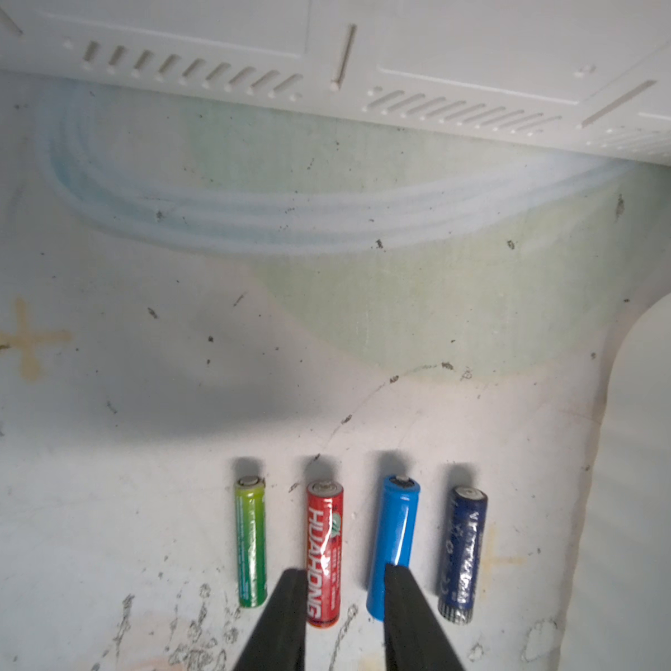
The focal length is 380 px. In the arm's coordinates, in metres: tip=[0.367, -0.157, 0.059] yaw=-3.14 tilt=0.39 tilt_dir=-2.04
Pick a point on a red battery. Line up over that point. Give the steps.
Red battery: pixel (325, 545)
Going straight down, the gripper lands at: (328, 498)
Error right in the picture ≈ -0.001 m
Error up in the picture ≈ -0.015 m
Picture right, in the arm's axes = (cos(yaw), sin(yaw)) = (cos(-3.14), sin(-3.14)) = (-1.000, -0.002)
Picture up, in the arm's axes = (-sin(yaw), cos(yaw)) = (0.002, -1.000)
Move = error right × picture right + error up × picture up = -0.001 × (-1.000, -0.002) + (-0.015) × (0.002, -1.000) = (0.001, 0.015) m
Goal = tip + move = (0.367, -0.157) + (0.001, 0.015) = (0.368, -0.142) m
Length of the move = √(0.001² + 0.015²) = 0.015 m
Lined up to begin with (within 0.02 m)? 0.015 < 0.02, so yes
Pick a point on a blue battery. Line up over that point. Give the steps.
Blue battery: pixel (394, 534)
Going straight down, the gripper lands at: (328, 498)
Error right in the picture ≈ 0.024 m
Error up in the picture ≈ -0.015 m
Picture right, in the arm's axes = (cos(yaw), sin(yaw)) = (cos(-3.14), sin(-3.14)) = (-1.000, -0.002)
Picture up, in the arm's axes = (-sin(yaw), cos(yaw)) = (0.002, -1.000)
Move = error right × picture right + error up × picture up = 0.024 × (-1.000, -0.002) + (-0.015) × (0.002, -1.000) = (-0.024, 0.015) m
Goal = tip + move = (0.367, -0.157) + (-0.024, 0.015) = (0.343, -0.142) m
Length of the move = √((-0.024)² + 0.015²) = 0.028 m
Lined up to begin with (within 0.02 m)? 0.028 ≥ 0.02, so no
